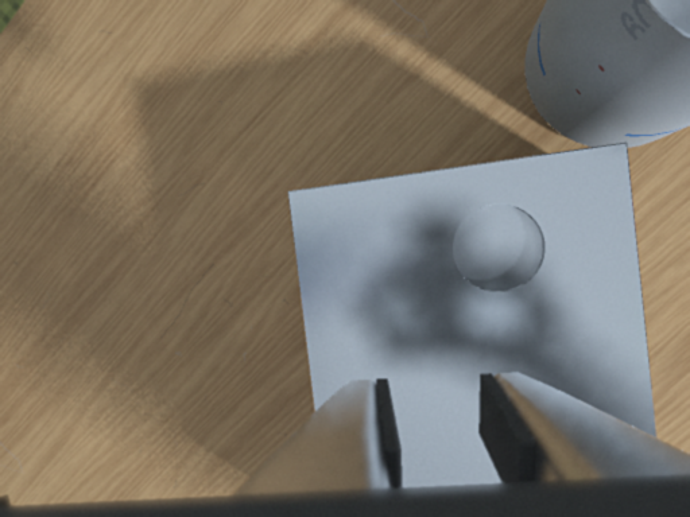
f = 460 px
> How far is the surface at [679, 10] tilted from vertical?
~45°
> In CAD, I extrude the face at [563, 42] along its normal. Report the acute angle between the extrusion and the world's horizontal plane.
~0°
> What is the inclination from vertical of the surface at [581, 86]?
~0°
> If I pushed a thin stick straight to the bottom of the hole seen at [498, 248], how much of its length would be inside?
~0.4 centimetres
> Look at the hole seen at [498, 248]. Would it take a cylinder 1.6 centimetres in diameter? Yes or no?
yes
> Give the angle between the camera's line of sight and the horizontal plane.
~79°
